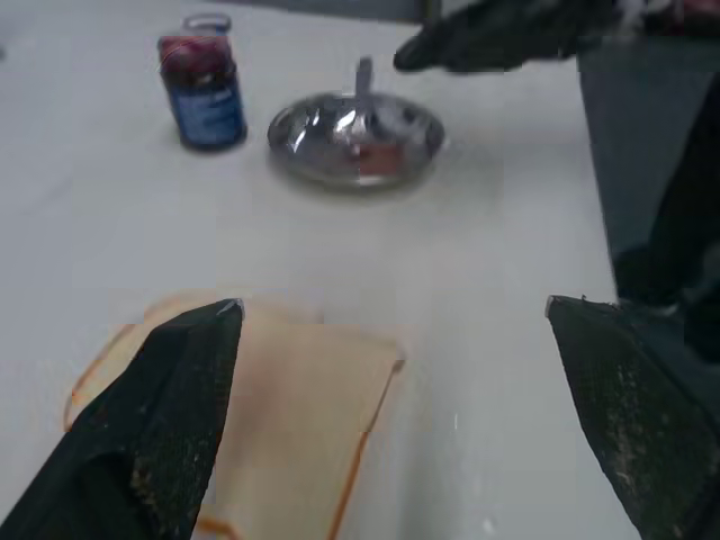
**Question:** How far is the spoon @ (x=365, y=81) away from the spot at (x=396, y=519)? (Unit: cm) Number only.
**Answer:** 35

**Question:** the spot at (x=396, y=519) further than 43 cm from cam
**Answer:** no

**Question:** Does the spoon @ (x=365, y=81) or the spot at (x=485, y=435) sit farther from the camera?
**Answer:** spoon @ (x=365, y=81)

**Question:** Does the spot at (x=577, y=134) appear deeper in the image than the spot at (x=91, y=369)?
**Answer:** yes

